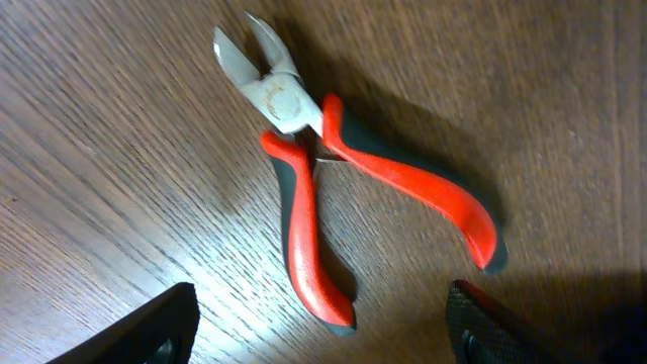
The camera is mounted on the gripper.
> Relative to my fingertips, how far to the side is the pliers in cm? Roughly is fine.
Left 1 centimetre
